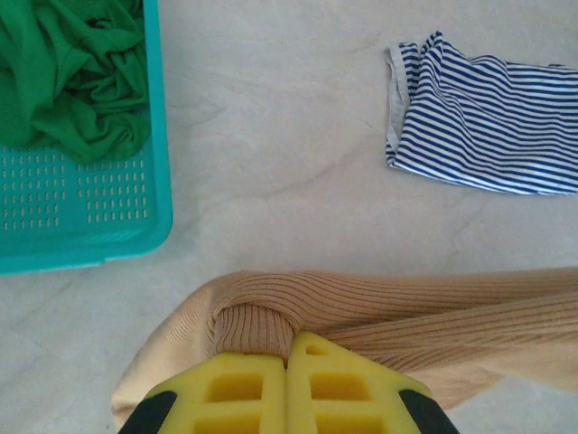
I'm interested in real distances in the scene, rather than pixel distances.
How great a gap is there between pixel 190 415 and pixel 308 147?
419 mm

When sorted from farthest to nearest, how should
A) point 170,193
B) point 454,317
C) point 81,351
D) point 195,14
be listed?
point 195,14
point 81,351
point 170,193
point 454,317

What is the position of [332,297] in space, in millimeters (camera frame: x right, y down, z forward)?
(14, 23, 100)

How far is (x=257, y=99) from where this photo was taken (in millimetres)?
456

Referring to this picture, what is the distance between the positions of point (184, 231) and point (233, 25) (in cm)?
27.7

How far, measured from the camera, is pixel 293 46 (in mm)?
470

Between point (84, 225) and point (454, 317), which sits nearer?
point (454, 317)

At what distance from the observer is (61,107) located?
1.235ft

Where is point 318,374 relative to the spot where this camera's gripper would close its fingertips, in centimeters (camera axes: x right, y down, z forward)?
(0.6, -0.4, -2.3)

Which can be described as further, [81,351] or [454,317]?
[81,351]

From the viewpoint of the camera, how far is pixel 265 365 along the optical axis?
72 millimetres

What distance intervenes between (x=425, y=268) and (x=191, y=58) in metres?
0.404

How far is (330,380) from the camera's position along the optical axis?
0.071 meters

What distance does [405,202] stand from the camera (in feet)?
1.511

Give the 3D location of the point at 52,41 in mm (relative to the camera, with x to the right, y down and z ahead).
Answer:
(-227, -174, 345)

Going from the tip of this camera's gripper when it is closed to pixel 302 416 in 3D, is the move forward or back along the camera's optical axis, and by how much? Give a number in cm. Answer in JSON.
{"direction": "back", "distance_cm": 3.7}

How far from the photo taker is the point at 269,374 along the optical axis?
6.9 centimetres

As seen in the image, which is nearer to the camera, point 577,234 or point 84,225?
point 84,225

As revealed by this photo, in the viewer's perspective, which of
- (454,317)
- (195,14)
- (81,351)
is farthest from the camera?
(195,14)

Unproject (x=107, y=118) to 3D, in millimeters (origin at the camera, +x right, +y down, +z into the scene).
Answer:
(-200, -113, 400)

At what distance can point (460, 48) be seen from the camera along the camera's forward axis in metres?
0.499

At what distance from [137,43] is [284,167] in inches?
8.46

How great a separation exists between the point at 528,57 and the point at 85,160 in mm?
612

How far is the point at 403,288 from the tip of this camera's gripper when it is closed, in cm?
4.2

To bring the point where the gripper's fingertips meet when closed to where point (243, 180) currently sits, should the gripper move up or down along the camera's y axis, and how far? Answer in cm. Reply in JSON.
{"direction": "up", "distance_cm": 8.2}

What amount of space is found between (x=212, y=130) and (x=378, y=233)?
9.71 inches

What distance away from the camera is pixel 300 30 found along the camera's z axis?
47.4 cm
